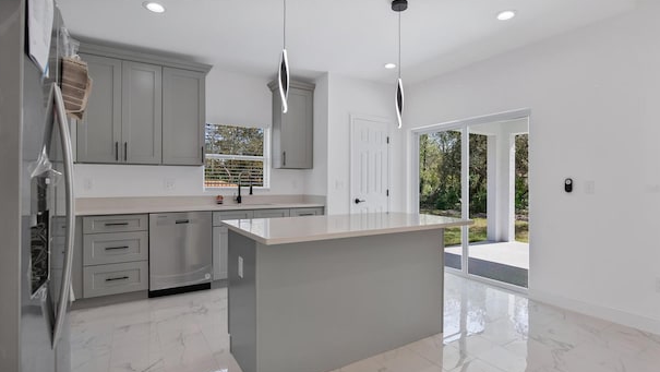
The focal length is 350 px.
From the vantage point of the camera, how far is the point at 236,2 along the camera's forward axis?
9.49 feet

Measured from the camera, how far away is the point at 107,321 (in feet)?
9.91

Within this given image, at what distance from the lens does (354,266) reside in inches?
92.3

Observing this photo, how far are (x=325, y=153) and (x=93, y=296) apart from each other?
294 cm

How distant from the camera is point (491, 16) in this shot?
3076mm

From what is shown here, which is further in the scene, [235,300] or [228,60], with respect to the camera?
[228,60]

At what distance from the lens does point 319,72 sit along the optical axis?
15.2 feet

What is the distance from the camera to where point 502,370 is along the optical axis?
7.36 ft

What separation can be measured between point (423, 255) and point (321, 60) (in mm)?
2643

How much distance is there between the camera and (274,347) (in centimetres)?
204

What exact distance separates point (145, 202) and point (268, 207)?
4.65ft

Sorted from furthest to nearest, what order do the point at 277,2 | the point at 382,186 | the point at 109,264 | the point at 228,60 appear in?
the point at 382,186 → the point at 228,60 → the point at 109,264 → the point at 277,2

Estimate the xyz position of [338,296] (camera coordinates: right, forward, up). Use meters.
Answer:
(0.06, 2.28, -0.72)

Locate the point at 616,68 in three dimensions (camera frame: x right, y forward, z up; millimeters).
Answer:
(2503, 3058, 1026)

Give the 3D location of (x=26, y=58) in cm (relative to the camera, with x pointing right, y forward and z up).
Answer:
(-81, 95, 34)

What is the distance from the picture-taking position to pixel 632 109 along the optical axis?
2.97 meters

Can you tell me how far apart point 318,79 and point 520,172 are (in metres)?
2.81

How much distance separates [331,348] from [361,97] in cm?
356

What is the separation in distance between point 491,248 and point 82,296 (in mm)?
4383

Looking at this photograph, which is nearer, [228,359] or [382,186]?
[228,359]

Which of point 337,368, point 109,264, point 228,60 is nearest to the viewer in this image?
point 337,368

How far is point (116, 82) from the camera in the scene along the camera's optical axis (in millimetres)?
3676

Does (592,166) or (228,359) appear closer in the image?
(228,359)
